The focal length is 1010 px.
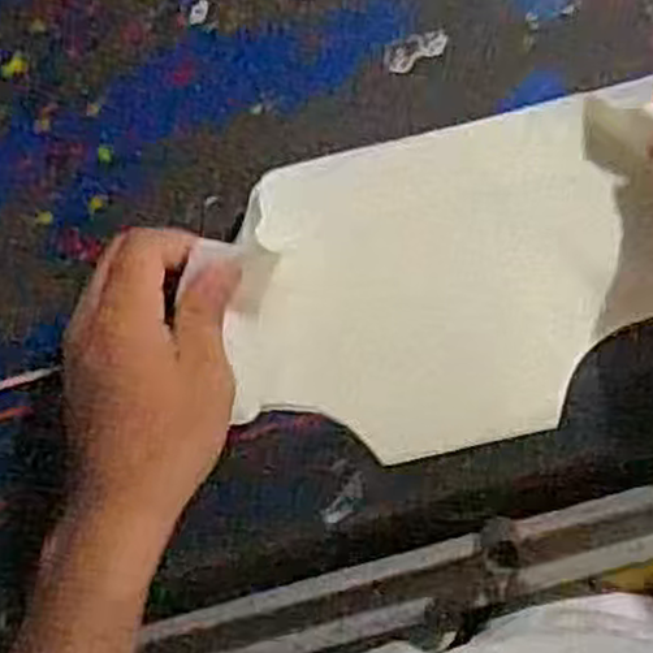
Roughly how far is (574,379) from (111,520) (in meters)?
0.254

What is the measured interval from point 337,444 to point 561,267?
153 millimetres

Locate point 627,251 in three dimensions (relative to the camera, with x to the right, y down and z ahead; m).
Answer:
(0.157, -0.039, 0.520)

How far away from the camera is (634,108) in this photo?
495 mm

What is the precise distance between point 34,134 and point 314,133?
0.150 meters

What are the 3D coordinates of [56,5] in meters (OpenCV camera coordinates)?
(-0.140, -0.168, 0.563)

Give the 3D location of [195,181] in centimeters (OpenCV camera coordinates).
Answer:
(-6.8, -7.6, 55.3)

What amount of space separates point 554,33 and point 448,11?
57 mm

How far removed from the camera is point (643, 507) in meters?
0.515

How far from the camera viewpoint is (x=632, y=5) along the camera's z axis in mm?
529

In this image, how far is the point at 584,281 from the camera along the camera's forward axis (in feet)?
1.733

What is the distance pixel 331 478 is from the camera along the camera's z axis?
0.549 m

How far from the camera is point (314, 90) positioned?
54.9cm

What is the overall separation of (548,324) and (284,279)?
14.1 cm

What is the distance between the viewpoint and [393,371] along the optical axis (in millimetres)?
544

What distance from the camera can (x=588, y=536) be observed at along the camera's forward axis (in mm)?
516

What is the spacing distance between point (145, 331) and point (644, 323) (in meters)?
0.256

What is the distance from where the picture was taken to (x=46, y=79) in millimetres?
565
